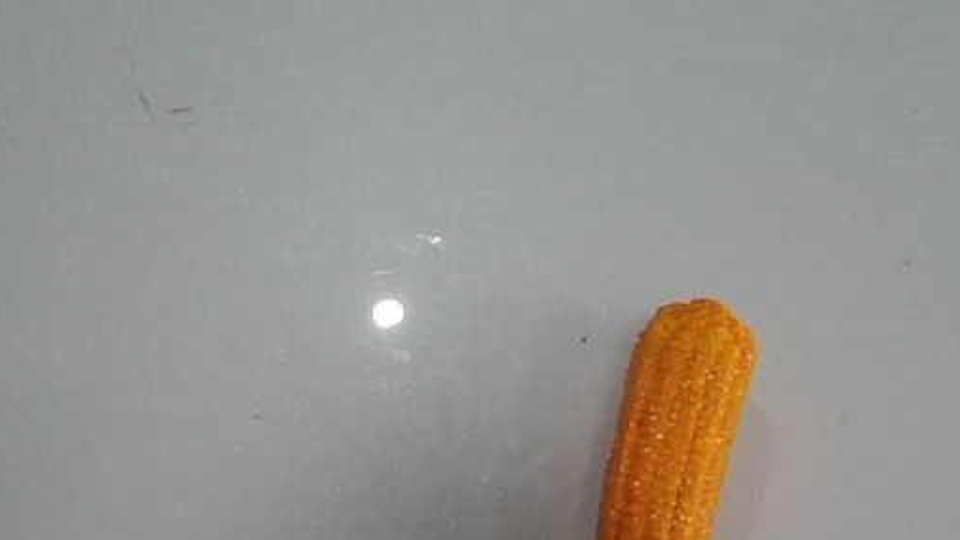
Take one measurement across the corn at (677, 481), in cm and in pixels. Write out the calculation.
Real size ≈ 4.0 cm
Edges: (608, 464), (719, 492)
Size in the image = √((719 - 608)² + (492 - 464)²) = 114 px
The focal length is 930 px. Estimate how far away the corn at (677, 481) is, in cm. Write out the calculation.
Depth = focal length · real size / size in the image = 930 · 4.0 / 114 = 32.6 cm
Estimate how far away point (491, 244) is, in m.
0.42
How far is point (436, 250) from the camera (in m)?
0.42
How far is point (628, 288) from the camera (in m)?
0.41
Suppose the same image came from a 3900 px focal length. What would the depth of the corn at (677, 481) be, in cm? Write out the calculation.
Depth = focal length · real size / size in the image = 3900 · 4.0 / 114 = 136.8 cm
